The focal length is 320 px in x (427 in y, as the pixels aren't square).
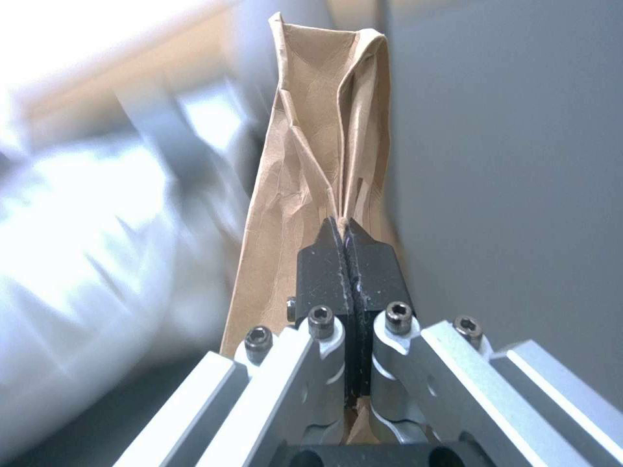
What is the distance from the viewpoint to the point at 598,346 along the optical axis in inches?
27.27

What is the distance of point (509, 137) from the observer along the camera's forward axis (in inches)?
29.31

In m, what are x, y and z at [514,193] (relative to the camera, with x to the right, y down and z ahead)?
(0.485, -0.071, 0.747)

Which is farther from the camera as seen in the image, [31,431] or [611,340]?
[611,340]

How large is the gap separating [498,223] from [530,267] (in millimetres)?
105

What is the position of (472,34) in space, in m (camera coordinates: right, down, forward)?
(0.395, -0.366, 0.768)

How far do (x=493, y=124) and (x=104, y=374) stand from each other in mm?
886

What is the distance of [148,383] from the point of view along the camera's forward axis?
52.8 centimetres

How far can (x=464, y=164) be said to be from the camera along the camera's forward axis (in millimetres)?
792

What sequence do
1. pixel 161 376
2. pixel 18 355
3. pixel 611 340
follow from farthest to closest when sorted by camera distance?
pixel 611 340
pixel 161 376
pixel 18 355

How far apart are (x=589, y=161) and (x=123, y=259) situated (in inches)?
37.44

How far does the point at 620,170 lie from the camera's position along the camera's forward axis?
2.160 feet

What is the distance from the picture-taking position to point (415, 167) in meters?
0.85

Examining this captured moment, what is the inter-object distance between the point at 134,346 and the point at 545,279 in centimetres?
86.7

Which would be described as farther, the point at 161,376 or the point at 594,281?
the point at 594,281

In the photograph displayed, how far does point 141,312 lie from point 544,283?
85.7cm

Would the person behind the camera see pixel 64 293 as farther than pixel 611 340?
No

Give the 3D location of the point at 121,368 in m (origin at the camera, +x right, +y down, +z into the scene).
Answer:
(-0.303, 0.162, 0.497)

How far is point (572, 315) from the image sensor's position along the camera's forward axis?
0.71 m

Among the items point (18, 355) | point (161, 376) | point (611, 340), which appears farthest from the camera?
point (611, 340)

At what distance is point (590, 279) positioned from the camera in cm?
69.1

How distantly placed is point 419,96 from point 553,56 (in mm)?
292

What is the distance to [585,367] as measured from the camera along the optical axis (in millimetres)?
705
